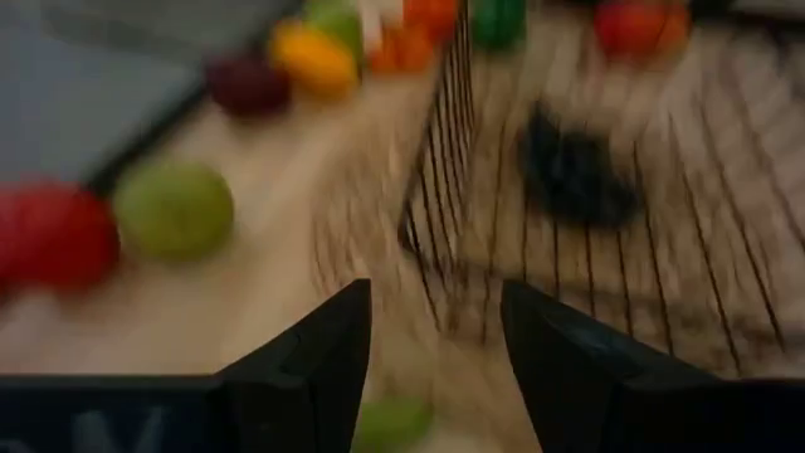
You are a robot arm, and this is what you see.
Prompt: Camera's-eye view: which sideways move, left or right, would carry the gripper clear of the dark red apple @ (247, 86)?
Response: right

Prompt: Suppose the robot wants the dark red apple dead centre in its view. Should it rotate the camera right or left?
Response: left

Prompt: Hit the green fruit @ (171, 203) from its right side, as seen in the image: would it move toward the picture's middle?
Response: no

